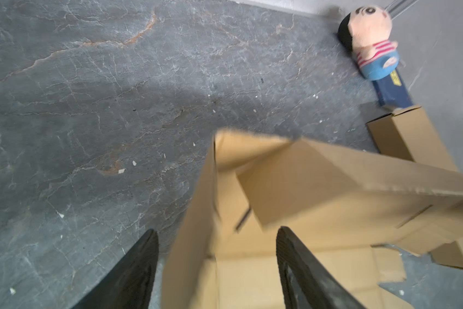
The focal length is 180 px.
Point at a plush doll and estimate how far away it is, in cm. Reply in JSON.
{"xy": [365, 28], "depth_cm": 43.1}
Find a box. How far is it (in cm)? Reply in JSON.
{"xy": [405, 136], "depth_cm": 37.2}
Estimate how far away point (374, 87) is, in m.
0.496
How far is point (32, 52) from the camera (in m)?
0.197
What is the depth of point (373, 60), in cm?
44.4
